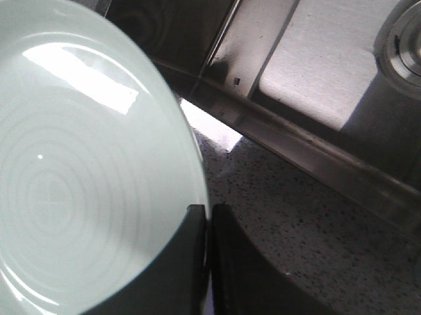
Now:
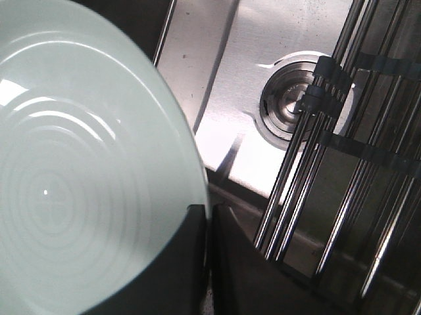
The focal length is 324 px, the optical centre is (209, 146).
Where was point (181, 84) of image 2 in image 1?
[278, 12]
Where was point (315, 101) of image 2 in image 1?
out of view
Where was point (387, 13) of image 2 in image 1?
out of view
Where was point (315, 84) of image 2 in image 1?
out of view
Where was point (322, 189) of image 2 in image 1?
out of view
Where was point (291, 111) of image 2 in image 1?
out of view
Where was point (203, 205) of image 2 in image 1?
on the gripper
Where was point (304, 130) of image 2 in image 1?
out of view
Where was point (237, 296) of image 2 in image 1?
on the gripper
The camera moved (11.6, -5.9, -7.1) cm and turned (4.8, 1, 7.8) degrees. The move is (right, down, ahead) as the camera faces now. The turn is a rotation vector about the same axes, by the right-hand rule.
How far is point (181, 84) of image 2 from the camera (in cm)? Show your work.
In image 1: (278, 12)
Lens distortion: small
Corrected for the turn = (278, 12) rotated by (-4.8, -1, -7.8) degrees = (254, 36)
Shift in x = 254 - 181 = 73 px
Pixels from centre = 254 - 209 = 45 px
Depth = (focal length * move right - pixels from centre * move ahead) / shift = (324 * 11.6 - 45 * (-7.1)) / 73 = (3758.4 - (-319.5)) / 73 = 4077.9 / 73 = 55.9 cm
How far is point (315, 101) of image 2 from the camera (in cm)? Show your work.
In image 1: out of view, so can't triangulate
Depth: about 23.5 cm
